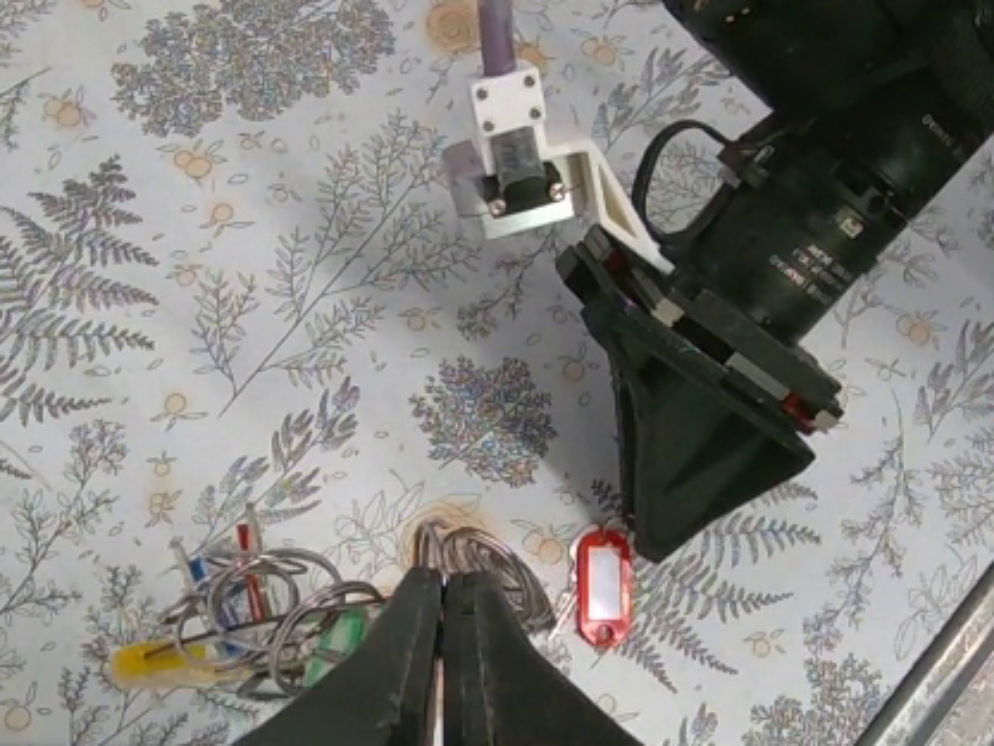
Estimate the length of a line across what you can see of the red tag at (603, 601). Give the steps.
Physical size ≈ 5.0 cm
Opposite edges: (603, 527), (603, 647)
Size in the image = 647 - 527 = 120 px
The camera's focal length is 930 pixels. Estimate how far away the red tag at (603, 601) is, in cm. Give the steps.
Distance = focal length × physical size / size in the image = 930 × 5.0 / 120 = 38.8 cm
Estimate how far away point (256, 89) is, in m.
0.418
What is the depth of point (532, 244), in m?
0.421
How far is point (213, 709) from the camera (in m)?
0.357
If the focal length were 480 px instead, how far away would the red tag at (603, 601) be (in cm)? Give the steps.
Distance = focal length × physical size / size in the image = 480 × 5.0 / 120 = 20.0 cm
